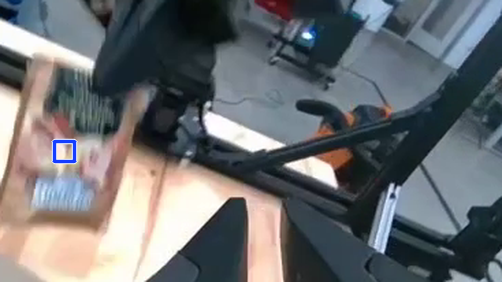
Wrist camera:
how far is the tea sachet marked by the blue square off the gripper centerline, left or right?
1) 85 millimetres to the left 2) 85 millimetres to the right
1
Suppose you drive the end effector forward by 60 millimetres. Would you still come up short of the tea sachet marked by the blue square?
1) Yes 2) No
1
